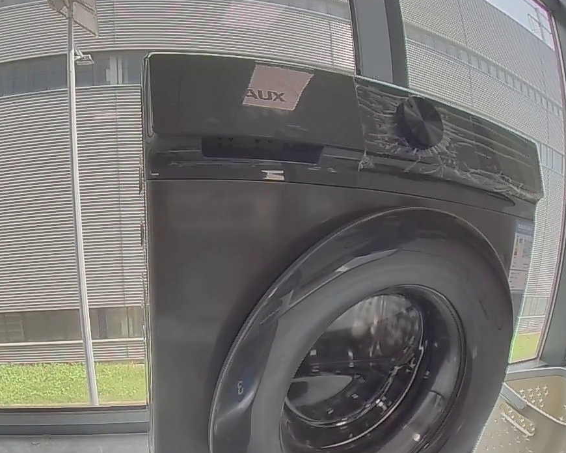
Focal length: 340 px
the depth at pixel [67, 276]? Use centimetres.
82.3
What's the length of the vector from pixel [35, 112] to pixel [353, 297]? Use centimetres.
92.7
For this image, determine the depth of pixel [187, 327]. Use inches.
12.4
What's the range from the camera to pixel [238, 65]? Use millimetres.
328
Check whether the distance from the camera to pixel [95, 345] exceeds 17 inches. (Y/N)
Y
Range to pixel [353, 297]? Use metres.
0.393
